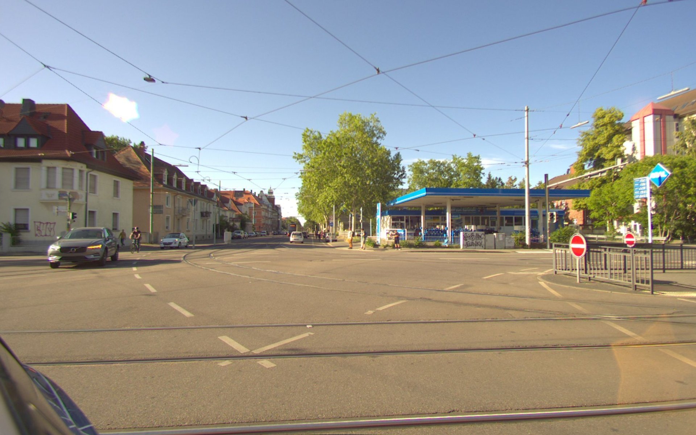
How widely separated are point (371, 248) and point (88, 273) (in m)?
22.1

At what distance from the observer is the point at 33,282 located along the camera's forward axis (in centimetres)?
1091

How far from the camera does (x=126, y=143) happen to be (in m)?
75.0

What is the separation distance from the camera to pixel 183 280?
11.2 meters

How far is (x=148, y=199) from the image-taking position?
48.6 metres

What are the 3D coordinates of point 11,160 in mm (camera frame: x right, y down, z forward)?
(-26967, -4453, 29444)

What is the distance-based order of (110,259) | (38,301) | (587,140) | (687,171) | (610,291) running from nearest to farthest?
1. (38,301)
2. (610,291)
3. (110,259)
4. (687,171)
5. (587,140)

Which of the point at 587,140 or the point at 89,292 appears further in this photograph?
the point at 587,140

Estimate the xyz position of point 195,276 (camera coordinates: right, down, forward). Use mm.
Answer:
(-5020, 2006, 12304)

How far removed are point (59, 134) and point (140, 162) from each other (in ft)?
62.6

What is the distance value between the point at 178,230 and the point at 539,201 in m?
49.2

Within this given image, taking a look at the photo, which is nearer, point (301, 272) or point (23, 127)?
point (301, 272)

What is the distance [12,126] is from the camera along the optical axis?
110 ft

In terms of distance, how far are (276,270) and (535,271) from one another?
384 inches

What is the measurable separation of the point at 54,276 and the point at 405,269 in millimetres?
12867

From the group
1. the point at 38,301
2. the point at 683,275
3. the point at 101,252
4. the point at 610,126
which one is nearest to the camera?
the point at 38,301

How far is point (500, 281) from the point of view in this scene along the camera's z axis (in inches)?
420

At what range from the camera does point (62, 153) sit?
30992 mm

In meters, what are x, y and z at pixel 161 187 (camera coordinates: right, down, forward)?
(-25.32, -3.90, 50.44)

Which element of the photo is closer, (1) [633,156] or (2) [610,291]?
(2) [610,291]

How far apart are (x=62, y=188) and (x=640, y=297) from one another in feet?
122

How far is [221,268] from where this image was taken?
51.3 feet

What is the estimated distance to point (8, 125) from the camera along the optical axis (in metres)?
33.4
